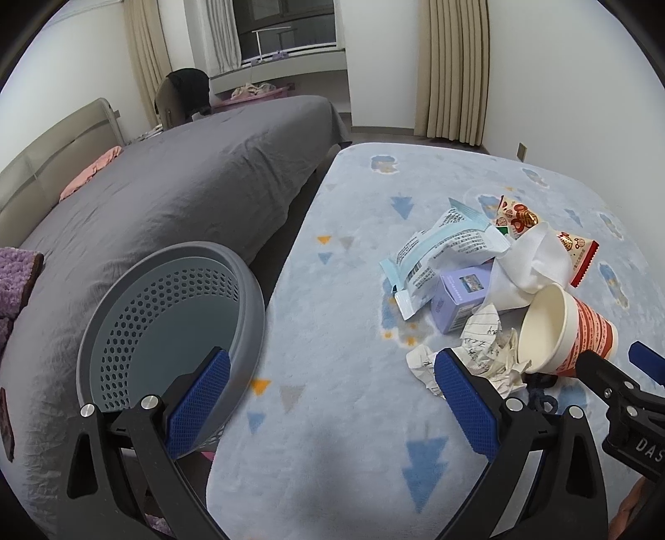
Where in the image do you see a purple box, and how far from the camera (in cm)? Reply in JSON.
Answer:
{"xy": [461, 295], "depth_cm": 17.3}

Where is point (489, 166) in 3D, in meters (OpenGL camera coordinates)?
(0.321, 0.229, -0.415)

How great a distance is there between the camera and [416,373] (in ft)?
0.584

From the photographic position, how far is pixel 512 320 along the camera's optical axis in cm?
19.6

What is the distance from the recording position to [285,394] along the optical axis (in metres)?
0.178

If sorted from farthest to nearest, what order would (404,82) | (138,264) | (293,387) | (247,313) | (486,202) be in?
(404,82) → (486,202) → (138,264) → (247,313) → (293,387)

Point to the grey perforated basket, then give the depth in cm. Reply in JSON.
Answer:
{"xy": [166, 316], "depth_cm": 33.6}

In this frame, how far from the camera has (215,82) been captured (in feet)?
5.977

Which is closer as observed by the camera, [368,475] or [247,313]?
[368,475]

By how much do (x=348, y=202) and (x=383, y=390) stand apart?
10.05 inches

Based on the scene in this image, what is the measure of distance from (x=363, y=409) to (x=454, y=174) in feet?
1.326

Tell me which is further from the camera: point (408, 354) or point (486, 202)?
point (486, 202)

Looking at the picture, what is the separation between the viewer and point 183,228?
16.70 inches

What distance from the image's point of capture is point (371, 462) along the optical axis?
0.139m

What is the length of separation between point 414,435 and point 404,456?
18 millimetres

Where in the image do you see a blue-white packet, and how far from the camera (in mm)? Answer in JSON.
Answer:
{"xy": [449, 245], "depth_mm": 194}

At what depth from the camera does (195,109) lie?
1.482m

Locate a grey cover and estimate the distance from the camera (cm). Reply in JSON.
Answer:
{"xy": [175, 195], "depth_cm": 42.1}

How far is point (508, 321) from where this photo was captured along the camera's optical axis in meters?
0.197

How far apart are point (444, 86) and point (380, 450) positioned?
2.020m

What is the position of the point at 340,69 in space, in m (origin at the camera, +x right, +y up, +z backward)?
(0.060, 1.749, -1.613)
